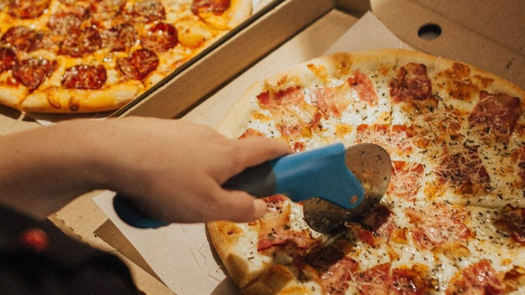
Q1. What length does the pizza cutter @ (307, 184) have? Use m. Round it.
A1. About 0.19 m, I think.

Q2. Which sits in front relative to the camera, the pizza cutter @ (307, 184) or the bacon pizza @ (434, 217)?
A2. The closer one is the pizza cutter.

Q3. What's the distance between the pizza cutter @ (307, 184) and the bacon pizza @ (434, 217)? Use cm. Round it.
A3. Best guess: 15 cm.

